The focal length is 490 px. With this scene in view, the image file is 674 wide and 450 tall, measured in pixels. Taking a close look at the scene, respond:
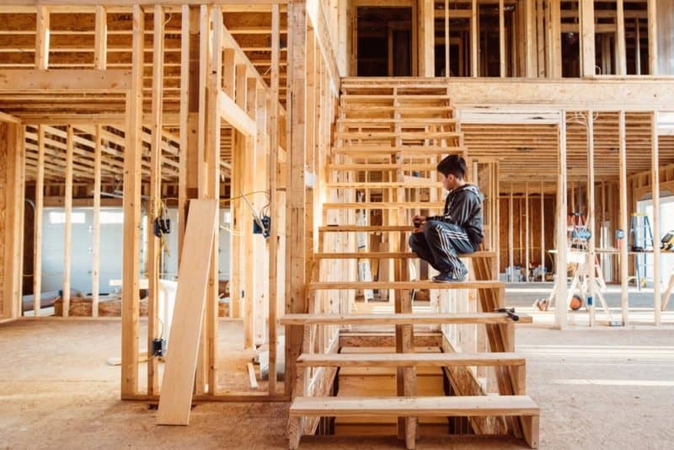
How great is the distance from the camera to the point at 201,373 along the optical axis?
344cm

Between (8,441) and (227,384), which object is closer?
(8,441)

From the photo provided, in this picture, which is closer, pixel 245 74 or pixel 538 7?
pixel 245 74

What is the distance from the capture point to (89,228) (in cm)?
1412

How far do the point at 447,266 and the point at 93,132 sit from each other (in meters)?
6.45

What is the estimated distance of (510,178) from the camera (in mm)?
13641

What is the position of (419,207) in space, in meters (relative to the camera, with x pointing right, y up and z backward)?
(0.79, 0.17, -4.72)

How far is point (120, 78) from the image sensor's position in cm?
353

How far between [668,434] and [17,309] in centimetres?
782

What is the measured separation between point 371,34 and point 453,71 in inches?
90.5

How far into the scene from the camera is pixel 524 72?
29.9 feet

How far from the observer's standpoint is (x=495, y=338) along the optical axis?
327 centimetres

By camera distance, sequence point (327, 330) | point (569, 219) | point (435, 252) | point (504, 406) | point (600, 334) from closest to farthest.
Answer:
point (504, 406), point (435, 252), point (327, 330), point (600, 334), point (569, 219)

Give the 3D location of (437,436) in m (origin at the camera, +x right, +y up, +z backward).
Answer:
(0.56, -1.18, -2.75)

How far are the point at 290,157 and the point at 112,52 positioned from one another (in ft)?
11.1

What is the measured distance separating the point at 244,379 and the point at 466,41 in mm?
10663

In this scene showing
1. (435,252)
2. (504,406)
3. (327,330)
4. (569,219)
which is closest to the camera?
(504,406)

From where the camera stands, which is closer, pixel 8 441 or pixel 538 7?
pixel 8 441

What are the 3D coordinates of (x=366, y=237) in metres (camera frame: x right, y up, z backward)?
(0.54, -0.23, -9.13)

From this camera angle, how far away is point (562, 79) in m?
6.82

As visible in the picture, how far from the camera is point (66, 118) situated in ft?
24.0

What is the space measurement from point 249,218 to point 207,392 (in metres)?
2.95

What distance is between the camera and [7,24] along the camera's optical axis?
4.78 m
